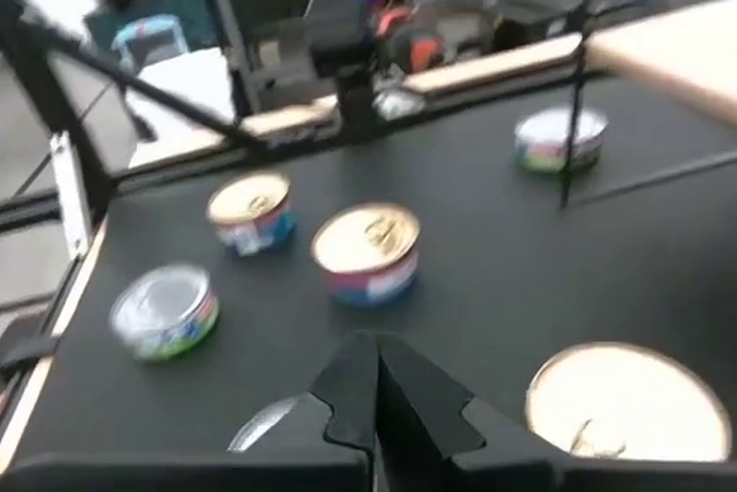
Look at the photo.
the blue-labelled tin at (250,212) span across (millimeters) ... 75
